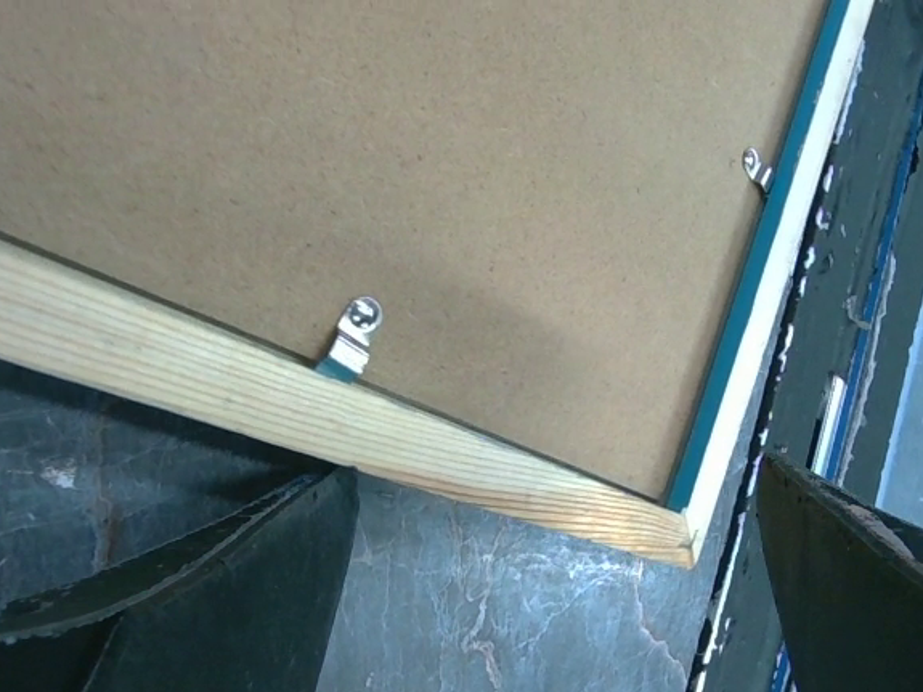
the small metal clip near (344, 360) forward distance from tips along the approach axis: 1.1cm
the small metal clip near (344, 360) left-right relation to gripper: Left
